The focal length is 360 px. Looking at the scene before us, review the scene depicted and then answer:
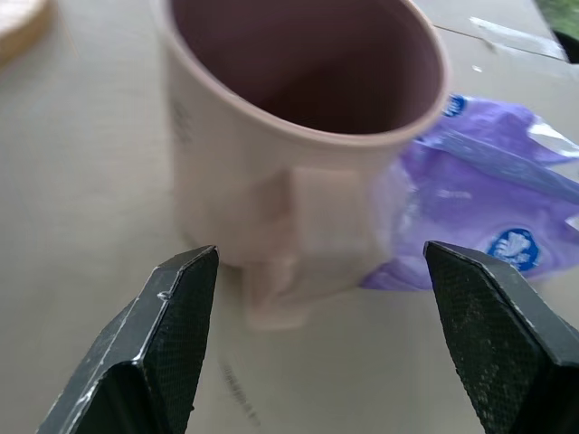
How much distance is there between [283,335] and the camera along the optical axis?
15.2 centimetres

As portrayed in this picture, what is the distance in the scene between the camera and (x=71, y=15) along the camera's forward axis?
211 millimetres

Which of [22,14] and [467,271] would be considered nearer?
[467,271]

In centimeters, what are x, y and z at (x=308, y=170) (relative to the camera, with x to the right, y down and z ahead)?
(0.7, -1.3, 9.6)

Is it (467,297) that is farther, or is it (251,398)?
(251,398)

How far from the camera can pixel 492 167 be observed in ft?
0.562

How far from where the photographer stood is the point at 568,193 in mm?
176

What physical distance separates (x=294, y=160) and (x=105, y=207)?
0.368 feet

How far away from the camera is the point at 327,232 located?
3.76 inches

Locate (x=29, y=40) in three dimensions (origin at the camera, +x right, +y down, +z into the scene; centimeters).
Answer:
(-13.5, -9.4, 18.7)

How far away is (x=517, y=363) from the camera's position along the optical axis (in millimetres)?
62

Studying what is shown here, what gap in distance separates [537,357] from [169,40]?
0.102 metres

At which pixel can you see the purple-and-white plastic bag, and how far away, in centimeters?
[488,217], 17.7 centimeters

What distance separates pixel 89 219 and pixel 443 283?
147mm

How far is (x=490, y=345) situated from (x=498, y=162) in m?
0.132

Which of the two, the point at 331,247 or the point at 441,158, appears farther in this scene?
the point at 441,158

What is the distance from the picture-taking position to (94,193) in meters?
0.166

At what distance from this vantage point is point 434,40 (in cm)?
11.4
